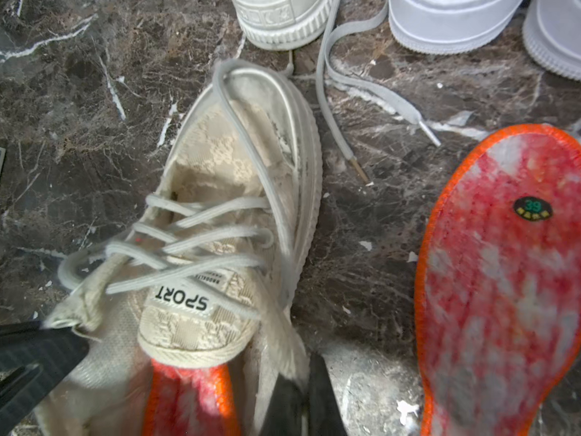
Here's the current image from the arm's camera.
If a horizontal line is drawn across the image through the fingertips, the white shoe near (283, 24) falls above it.
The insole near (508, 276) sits 11.9 cm from the camera.
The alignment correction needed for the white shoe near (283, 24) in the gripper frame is 1.3 cm to the left and 12.7 cm up.
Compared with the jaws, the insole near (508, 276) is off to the right.
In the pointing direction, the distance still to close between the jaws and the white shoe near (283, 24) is 14.2 cm.
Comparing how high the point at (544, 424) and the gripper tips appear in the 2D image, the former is lower.
